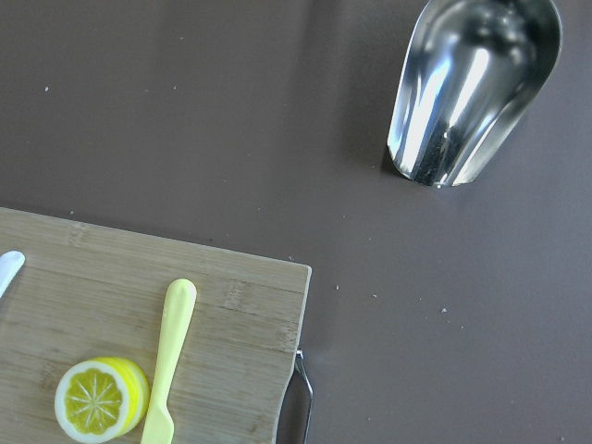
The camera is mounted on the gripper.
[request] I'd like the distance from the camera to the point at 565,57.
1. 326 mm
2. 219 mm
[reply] 1
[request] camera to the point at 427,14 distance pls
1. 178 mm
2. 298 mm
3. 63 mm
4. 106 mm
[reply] 2
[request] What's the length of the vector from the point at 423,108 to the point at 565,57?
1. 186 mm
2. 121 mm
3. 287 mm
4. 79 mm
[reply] 2
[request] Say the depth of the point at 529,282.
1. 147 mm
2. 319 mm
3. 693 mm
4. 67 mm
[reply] 2
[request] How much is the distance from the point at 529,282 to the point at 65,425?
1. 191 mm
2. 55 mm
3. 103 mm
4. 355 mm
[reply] 4
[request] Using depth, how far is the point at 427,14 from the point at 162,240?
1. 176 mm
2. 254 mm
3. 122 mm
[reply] 2
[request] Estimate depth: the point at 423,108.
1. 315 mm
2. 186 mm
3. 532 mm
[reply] 1
